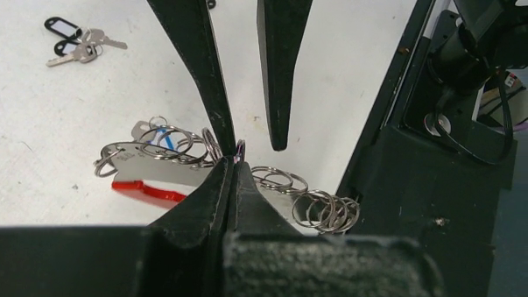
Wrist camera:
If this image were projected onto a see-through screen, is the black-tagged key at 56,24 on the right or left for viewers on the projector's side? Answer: left
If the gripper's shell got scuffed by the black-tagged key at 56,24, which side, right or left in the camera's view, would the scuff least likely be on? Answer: right
